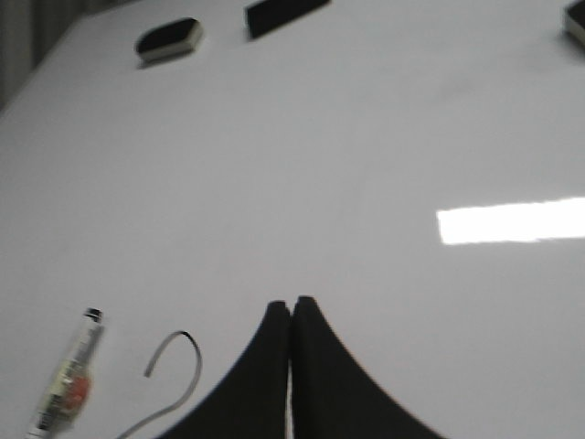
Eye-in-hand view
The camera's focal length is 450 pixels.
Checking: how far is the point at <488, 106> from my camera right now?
398 mm
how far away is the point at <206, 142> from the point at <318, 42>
195 mm
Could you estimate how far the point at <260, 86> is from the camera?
574 mm
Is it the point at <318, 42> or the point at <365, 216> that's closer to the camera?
the point at <365, 216>
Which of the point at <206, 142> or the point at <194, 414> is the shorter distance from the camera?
the point at <194, 414>
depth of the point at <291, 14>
653 mm
